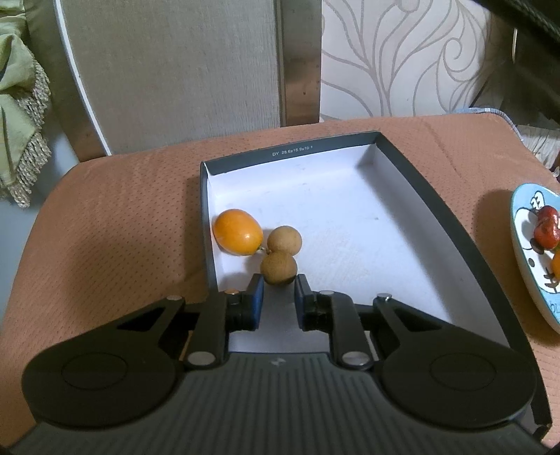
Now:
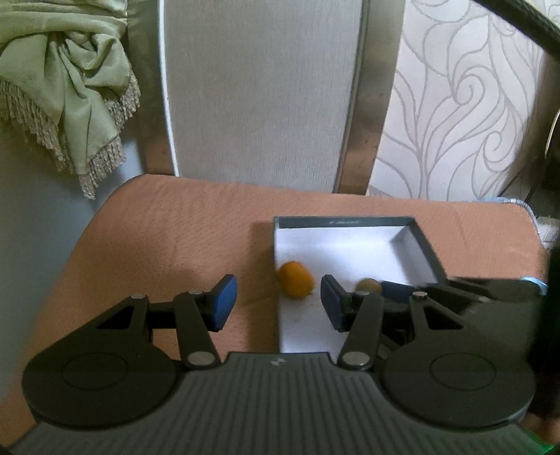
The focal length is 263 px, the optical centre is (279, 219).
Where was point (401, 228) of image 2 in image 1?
[367, 147]
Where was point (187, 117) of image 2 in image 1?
[102, 90]
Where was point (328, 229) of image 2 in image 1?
[273, 164]
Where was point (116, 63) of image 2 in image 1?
[19, 58]
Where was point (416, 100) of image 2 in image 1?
[355, 13]
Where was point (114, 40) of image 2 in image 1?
[12, 37]
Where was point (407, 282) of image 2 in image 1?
[387, 212]
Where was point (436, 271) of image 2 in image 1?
[420, 190]
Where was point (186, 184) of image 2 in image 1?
[113, 162]
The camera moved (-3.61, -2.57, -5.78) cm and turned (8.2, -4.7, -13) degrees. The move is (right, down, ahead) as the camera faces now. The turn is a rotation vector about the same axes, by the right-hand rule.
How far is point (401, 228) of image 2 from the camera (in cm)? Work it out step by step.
Match in image 1: (367, 147)
Lens distortion: too large to triangulate
Depth ≈ 29.4 cm
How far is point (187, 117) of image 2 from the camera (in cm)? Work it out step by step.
Match in image 1: (102, 90)
Lens distortion: too large to triangulate
Depth ≈ 36.9 cm
